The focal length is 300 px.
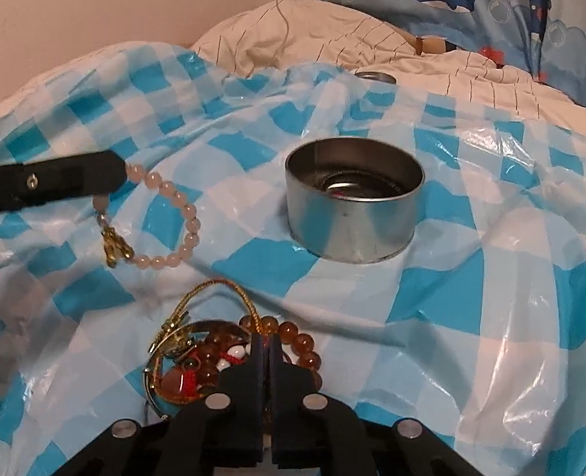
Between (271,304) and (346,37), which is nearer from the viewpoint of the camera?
(271,304)

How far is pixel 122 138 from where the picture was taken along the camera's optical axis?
1.178 ft

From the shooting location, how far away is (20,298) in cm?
16.5

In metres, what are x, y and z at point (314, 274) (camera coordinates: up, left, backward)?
(-0.022, -0.013, -0.180)

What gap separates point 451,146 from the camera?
0.297 meters

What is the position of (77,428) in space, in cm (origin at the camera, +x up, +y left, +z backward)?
(-9.0, 10.3, -9.4)

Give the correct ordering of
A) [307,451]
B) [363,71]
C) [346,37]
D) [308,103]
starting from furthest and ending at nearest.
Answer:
[346,37] > [363,71] > [308,103] > [307,451]

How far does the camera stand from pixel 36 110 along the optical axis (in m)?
0.254

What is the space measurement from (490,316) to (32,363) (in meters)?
0.271

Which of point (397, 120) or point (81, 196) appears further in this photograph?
point (397, 120)

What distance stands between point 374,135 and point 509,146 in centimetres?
17.7

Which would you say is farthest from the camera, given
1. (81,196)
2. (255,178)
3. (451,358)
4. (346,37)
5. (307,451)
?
(346,37)

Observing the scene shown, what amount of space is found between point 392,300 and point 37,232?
1.148ft

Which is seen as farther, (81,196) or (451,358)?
(451,358)

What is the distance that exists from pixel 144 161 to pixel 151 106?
18.4 cm

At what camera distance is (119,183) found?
0.351ft

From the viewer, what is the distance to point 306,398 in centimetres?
7.8

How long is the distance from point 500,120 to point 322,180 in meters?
0.414

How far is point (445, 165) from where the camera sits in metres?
0.276

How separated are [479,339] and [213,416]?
0.130 meters

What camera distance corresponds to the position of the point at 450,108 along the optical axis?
1.465 feet

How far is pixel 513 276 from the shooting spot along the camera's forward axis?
0.445ft

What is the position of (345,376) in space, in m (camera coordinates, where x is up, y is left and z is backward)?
(-0.067, -0.027, -0.135)
